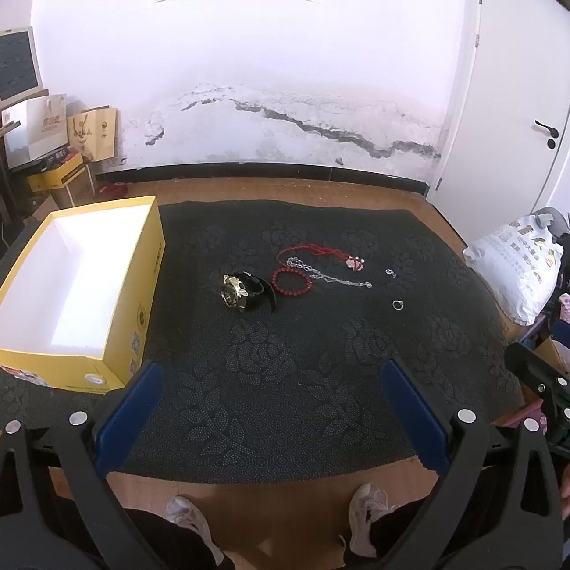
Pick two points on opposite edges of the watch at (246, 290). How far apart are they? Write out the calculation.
Actual span ≈ 8.3 cm
Opposite edges: (220, 290), (274, 292)
Span in pixels = √((274 − 220)² + (292 − 290)²) = 54 px
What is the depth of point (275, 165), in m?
1.67
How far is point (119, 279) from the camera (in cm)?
42.4
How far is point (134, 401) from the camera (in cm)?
8.1
